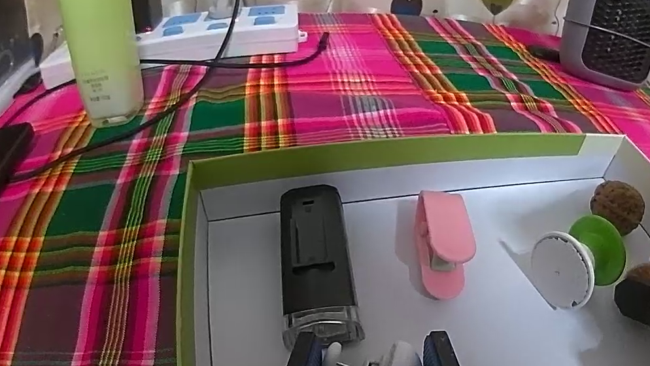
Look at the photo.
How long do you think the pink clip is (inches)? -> 1.8 inches.
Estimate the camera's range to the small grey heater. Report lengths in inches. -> About 11.5 inches from the camera.
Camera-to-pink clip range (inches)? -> The pink clip sits about 5.8 inches away.
